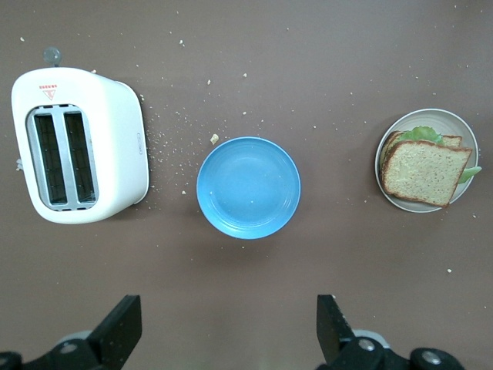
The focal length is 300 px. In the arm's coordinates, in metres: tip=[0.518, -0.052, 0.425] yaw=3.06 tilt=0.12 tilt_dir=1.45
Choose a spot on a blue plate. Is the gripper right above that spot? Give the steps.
Blue plate: at (249, 185)
Where the gripper would land: (244, 176)
Offset right in the image ≈ 0.009 m
Offset up in the image ≈ -0.018 m
Image right, in the arm's axes = (cos(yaw), sin(yaw)) = (cos(3.06), sin(3.06)) = (-0.997, 0.082)
Image up, in the arm's axes = (-sin(yaw), cos(yaw)) = (-0.082, -0.997)
Move = offset right · image right + offset up · image up = 0.009 · (-0.997, 0.082) + (-0.018) · (-0.082, -0.997) = (-0.007, 0.019) m
New position = tip + move = (0.518, -0.052) + (-0.007, 0.019) = (0.511, -0.033) m
Length of the move = √((-0.007)² + 0.019²) = 0.02025 m
Lined up (within 0.02 m)? 0.02025 ≥ 0.02, so no
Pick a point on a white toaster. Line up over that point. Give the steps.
White toaster: at (78, 119)
Where the gripper would land: (244, 176)
Offset right in the image ≈ -0.240 m
Offset up in the image ≈ 0.110 m
Image right, in the arm's axes = (cos(yaw), sin(yaw)) = (cos(3.06), sin(3.06)) = (-0.997, 0.082)
Image up, in the arm's axes = (-sin(yaw), cos(yaw)) = (-0.082, -0.997)
Move = offset right · image right + offset up · image up = -0.240 · (-0.997, 0.082) + 0.110 · (-0.082, -0.997) = (0.230, -0.129) m
New position = tip + move = (0.518, -0.052) + (0.230, -0.129) = (0.748, -0.181) m
Length of the move = √(0.230² + (-0.129)²) = 0.264 m
Lined up already (within 0.02 m)? 0.264 ≥ 0.02, so no
